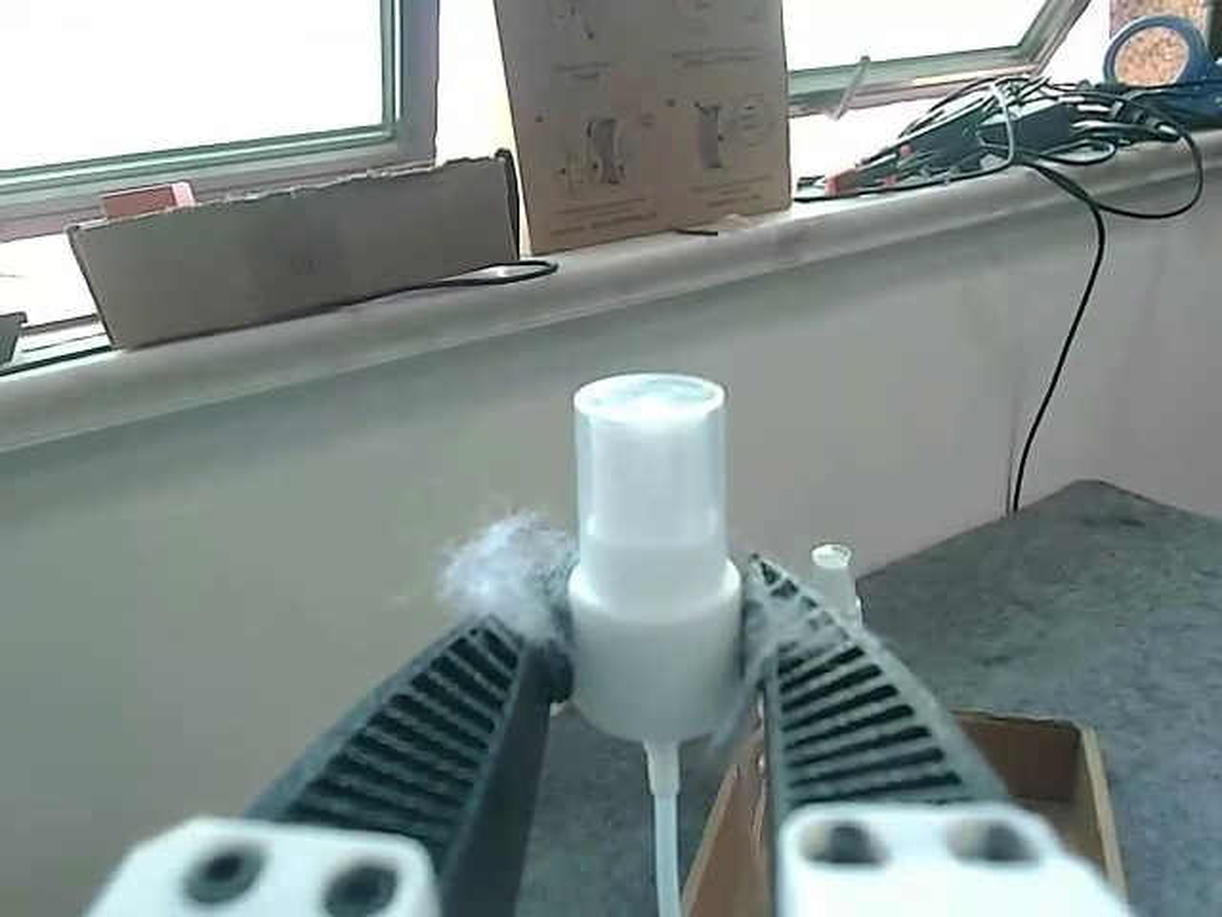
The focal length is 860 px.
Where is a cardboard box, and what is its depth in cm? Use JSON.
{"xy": [235, 262], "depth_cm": 35.5}
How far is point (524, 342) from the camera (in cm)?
44.9
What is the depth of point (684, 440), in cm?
10.9
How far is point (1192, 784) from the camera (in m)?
0.403
